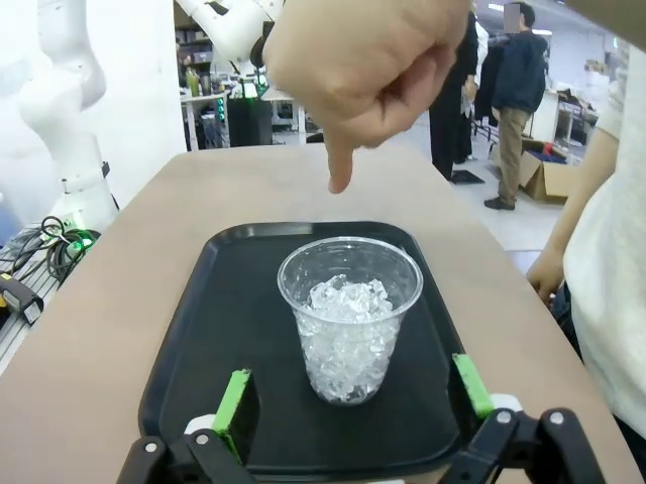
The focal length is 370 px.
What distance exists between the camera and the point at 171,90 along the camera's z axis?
1611mm

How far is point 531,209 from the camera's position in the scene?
2586mm

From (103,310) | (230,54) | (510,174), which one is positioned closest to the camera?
(103,310)

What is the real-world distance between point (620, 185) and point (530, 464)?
32.3cm

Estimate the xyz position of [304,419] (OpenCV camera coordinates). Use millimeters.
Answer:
(-14, 126, 252)

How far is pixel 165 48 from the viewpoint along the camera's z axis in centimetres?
144.0

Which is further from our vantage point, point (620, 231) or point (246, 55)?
point (246, 55)

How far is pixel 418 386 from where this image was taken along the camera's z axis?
0.275 m

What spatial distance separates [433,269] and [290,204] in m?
0.253

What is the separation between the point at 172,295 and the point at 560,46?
5767 mm

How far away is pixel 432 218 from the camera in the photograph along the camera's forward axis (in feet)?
1.706

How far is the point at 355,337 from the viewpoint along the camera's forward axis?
0.211 metres

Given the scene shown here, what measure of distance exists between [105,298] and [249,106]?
9.434 ft

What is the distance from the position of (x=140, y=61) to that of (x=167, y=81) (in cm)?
18.3

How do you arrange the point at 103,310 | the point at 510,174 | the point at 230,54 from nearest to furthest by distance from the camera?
1. the point at 103,310
2. the point at 230,54
3. the point at 510,174

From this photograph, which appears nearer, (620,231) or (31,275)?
(620,231)

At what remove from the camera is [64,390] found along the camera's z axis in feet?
0.847

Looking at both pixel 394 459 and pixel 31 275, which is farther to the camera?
pixel 31 275

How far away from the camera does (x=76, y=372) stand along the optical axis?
0.908ft

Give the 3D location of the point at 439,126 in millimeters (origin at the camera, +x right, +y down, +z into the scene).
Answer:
(976, -1063, 2792)

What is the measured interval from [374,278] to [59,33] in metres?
0.705

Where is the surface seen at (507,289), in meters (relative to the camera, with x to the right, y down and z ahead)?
(0.212, 0.042, 0.378)

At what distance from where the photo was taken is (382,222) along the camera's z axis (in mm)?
509
